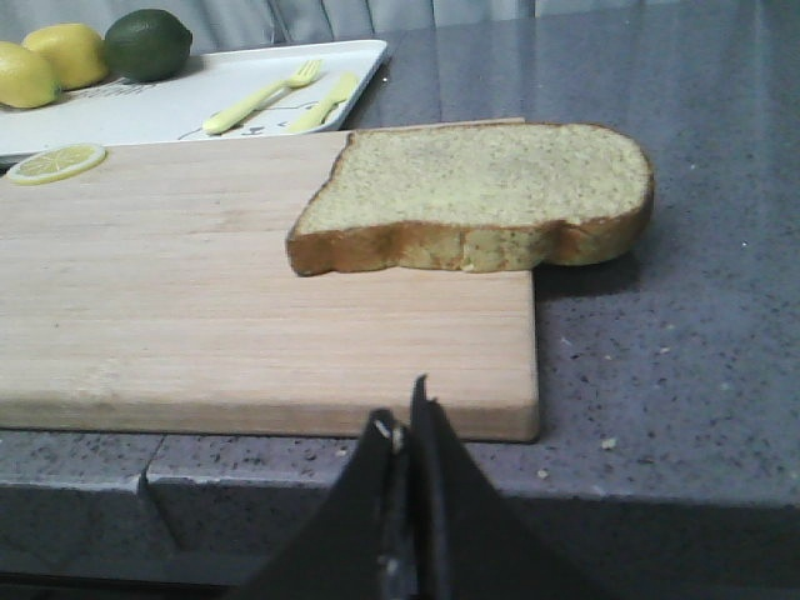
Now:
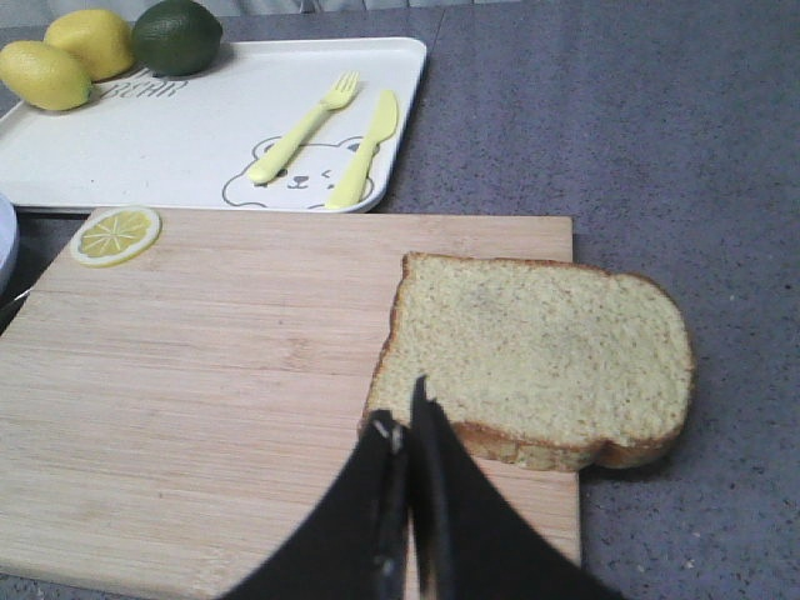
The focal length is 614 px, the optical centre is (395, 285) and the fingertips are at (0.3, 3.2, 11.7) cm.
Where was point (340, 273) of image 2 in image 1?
[286, 168]
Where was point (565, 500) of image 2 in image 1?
[517, 290]
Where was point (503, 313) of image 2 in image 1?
[449, 156]
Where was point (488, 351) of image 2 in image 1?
[432, 179]
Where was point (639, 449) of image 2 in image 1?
[594, 225]
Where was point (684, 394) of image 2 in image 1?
[641, 188]
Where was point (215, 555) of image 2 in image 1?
[109, 363]
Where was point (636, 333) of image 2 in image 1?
[588, 156]
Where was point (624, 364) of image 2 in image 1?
[576, 175]
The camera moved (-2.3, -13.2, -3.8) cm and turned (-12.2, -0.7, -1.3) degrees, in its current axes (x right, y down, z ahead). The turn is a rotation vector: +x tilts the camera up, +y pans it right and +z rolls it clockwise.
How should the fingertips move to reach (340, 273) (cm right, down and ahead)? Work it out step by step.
Same point in image 1: (286, 168)
Lens distortion: small
With the camera's turn undone = (286, 168) rotated by (12.2, 0.7, 1.3) degrees = (291, 22)
Disparity in y = 22 - 273 = -251 px
Pixels from centre = 22 - 285 = -263 px
Depth = (focal length * move down - pixels from centre * move ahead) / disparity = (614 * (-13.2) - (-263) * (-3.8)) / (-251) = (-8104.8 - 999.4) / (-251) = -9104.2 / (-251) = 36.3 cm
Right of the camera = (x - centre x) * depth / focal length = (340 - 395) * 36.3 / 614 = -3.3 cm
Down from the camera = (y - centre y) * depth / focal length = (273 - 285) * 36.3 / 614 = -0.7 cm
From the fingertips = (right, down, depth) - fingertips = (-3.3, -0.7, 36.3) - (0.3, 3.2, 11.7) = (-3.6, -3.9, 24.6) cm
If I closed now, would that point be between the fingertips? no
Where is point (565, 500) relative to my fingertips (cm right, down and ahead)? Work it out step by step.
Same point in image 1: (517, 290)
Lens distortion: small
With the camera's turn undone = (517, 290) rotated by (12.2, 0.7, 1.3) degrees = (529, 160)
Disparity in y = 160 - 500 = -340 px
Pixels from centre = 160 - 285 = -125 px
Depth = (focal length * move down - pixels from centre * move ahead) / disparity = (614 * (-13.2) - (-125) * (-3.8)) / (-340) = (-8104.8 - 475) / (-340) = -8579.8 / (-340) = 25.2 cm
Right of the camera = (x - centre x) * depth / focal length = (565 - 395) * 25.2 / 614 = 7.0 cm
Down from the camera = (y - centre y) * depth / focal length = (500 - 285) * 25.2 / 614 = 8.8 cm
From the fingertips = (right, down, depth) - fingertips = (7.0, 8.8, 25.2) - (0.3, 3.2, 11.7) = (6.7, 5.6, 13.5) cm
If I closed now, would that point be between the fingertips? no
